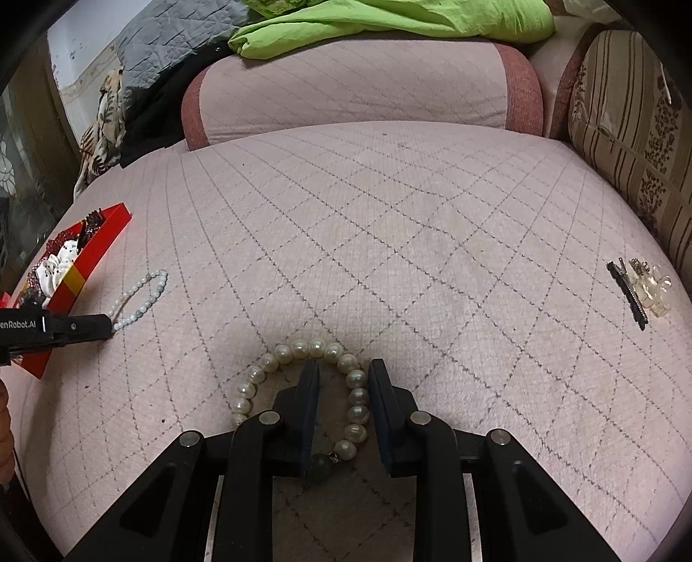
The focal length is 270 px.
- pixel [205, 211] depth estimate: 243 mm
- greater camera distance (pixel [545, 340], pixel [120, 332]): Pixel [120, 332]
- distant one of pixel [168, 276], pixel [438, 397]: Pixel [168, 276]
- depth to pixel [396, 455]: 67 mm
- est. distance pixel [396, 455] to pixel [545, 340]: 109 mm
- pixel [292, 454] z-depth: 66 mm
- dist pixel [205, 211] to pixel [292, 454]: 259 mm
